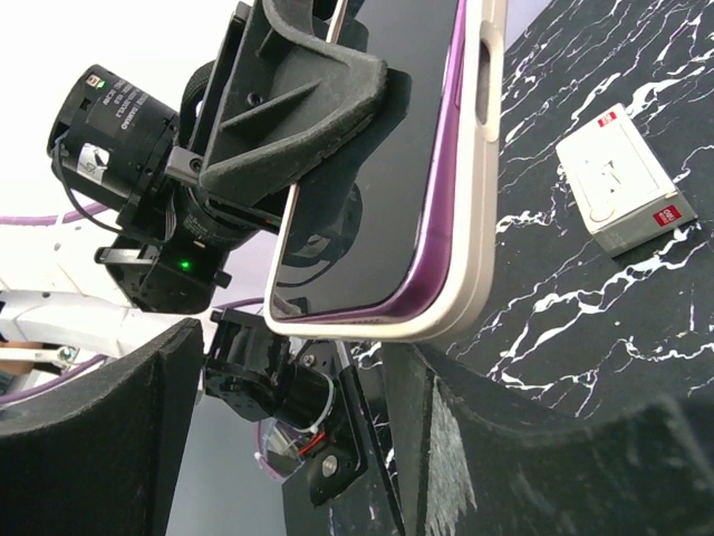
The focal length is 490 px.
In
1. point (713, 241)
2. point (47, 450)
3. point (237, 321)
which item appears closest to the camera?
point (47, 450)

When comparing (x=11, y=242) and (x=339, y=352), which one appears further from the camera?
(x=339, y=352)

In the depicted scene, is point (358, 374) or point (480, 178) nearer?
point (480, 178)

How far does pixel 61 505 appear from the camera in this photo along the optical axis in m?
0.060

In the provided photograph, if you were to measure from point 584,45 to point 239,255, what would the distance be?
50.7 cm

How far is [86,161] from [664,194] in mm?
337

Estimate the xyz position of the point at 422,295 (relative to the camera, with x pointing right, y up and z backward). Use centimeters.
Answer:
(1.2, -0.5, -8.9)

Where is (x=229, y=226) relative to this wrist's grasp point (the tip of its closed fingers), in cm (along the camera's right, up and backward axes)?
(-4.8, 4.1, -10.6)

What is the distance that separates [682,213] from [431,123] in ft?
0.973

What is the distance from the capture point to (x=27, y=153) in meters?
0.586

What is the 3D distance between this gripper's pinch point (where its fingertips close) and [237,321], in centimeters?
30.8

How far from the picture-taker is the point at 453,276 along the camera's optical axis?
3.44 inches

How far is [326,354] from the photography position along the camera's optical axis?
56.0cm

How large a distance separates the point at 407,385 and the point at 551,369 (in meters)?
0.271

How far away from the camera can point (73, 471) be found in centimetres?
6.2

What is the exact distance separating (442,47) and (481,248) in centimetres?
4.4

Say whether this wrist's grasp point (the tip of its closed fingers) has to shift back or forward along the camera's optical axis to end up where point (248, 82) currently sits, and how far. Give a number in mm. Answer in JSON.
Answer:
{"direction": "forward", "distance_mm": 32}

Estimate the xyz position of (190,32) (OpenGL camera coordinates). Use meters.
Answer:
(-0.201, 0.283, -0.566)

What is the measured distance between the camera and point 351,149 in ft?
0.418

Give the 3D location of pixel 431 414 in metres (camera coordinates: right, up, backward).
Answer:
(0.013, -0.026, -0.087)

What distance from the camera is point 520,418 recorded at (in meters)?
0.074

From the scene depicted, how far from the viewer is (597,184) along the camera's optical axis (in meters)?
0.356

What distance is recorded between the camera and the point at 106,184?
0.810 ft

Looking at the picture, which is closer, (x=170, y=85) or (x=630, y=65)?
(x=630, y=65)

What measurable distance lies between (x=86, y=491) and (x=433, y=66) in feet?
0.325

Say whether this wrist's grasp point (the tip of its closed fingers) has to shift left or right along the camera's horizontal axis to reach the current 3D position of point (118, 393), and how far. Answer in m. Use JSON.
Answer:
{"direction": "left", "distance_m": 0.022}

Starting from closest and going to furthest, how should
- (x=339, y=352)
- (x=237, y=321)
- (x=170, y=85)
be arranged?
(x=237, y=321), (x=339, y=352), (x=170, y=85)
